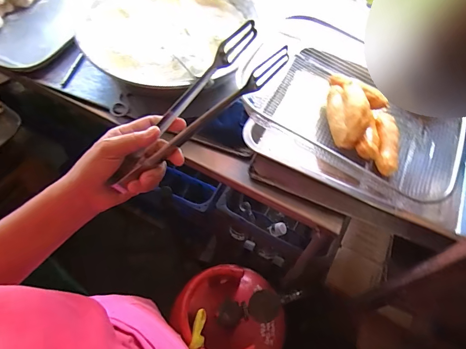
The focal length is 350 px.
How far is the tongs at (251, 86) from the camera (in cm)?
37.8
